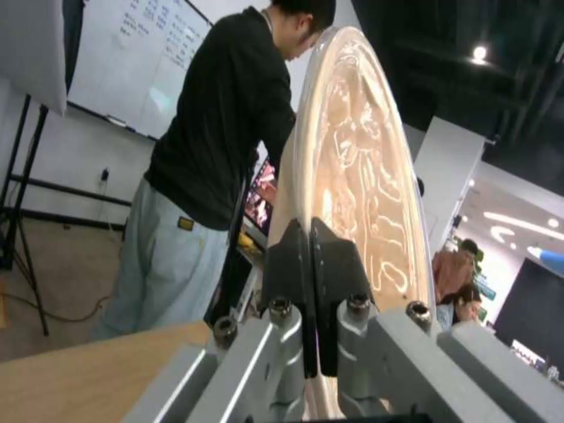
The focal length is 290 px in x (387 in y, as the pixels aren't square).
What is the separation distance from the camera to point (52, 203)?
2.189m

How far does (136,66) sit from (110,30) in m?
0.240

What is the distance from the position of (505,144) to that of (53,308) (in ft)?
20.618

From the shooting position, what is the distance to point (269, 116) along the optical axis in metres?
0.855

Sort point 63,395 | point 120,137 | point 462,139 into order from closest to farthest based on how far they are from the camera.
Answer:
point 63,395, point 120,137, point 462,139

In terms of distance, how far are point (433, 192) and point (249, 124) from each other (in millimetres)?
5038

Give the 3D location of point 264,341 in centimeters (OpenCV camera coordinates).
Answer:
(-0.4, 2.7, 8.1)

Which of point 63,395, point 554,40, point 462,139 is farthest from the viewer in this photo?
point 462,139

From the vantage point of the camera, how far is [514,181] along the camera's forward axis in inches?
189.24

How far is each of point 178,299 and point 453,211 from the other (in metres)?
5.181

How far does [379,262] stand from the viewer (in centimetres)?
22.3

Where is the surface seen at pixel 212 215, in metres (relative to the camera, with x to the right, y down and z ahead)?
(-0.228, 0.004, 0.964)

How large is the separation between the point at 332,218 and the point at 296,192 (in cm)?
6.7

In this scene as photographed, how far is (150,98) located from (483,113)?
532.4 centimetres

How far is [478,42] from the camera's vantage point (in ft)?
12.524

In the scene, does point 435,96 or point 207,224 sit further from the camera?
point 435,96

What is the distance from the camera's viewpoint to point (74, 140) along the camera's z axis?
7.081 feet

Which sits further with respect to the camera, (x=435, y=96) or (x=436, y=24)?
(x=435, y=96)

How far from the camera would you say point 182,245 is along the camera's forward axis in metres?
0.941

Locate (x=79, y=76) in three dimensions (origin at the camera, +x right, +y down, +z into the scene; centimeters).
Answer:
(-137.6, -71.0, 193.1)

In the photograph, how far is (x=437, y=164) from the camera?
511.9 cm

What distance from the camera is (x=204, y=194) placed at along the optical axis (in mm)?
937

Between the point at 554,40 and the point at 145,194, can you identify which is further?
the point at 554,40
